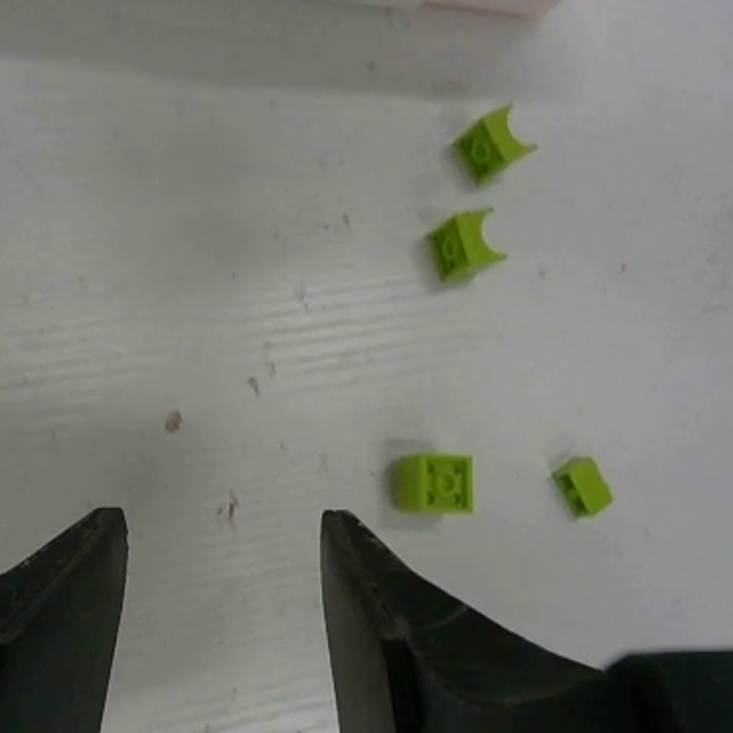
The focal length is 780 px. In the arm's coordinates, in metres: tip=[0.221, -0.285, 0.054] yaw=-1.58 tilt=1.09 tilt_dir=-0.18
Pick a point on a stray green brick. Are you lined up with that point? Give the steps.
Stray green brick: pixel (437, 481)
Where the gripper would land if lowered vertically: (178, 539)
Error right in the picture ≈ 0.068 m
Error up in the picture ≈ 0.016 m
Picture right, in the arm's axes = (cos(yaw), sin(yaw)) = (cos(-1.58), sin(-1.58)) = (-0.009, -1.000)
Picture up, in the arm's axes = (-sin(yaw), cos(yaw)) = (1.000, -0.009)
Move = error right × picture right + error up × picture up = 0.068 × (-0.009, -1.000) + 0.016 × (1.000, -0.009) = (0.015, -0.068) m
Goal = tip + move = (0.221, -0.285) + (0.015, -0.068) = (0.236, -0.353) m
Length of the move = √(0.015² + (-0.068)²) = 0.070 m
Lined up (within 0.02 m)? 0.070 ≥ 0.02, so no
